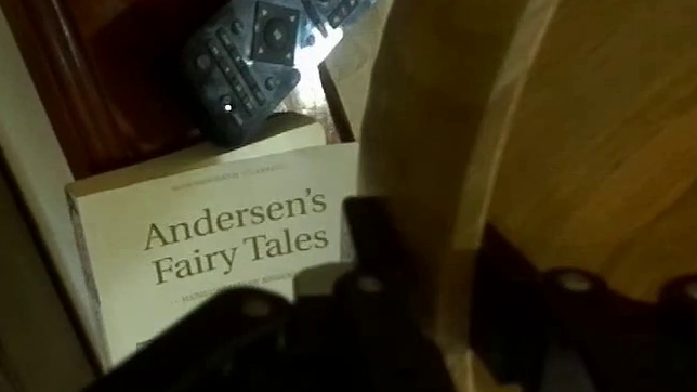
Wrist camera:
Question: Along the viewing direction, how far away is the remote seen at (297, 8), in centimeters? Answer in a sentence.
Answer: Looking through the camera, the remote seen at (297, 8) is about 36.5 cm away.

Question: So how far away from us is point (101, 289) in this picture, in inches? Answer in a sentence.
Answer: The distance between the lens and point (101, 289) is 12.9 in.

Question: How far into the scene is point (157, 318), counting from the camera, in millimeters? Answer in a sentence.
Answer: The estimated depth of point (157, 318) from the camera is 345 mm.

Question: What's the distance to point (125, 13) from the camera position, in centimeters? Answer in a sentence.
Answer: From where the picture was taken, point (125, 13) is about 32.7 cm away.

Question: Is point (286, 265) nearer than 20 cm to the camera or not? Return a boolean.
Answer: False

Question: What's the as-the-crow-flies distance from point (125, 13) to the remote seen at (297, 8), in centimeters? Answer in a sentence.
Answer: The actual distance between point (125, 13) and the remote seen at (297, 8) is close to 8.1 cm.

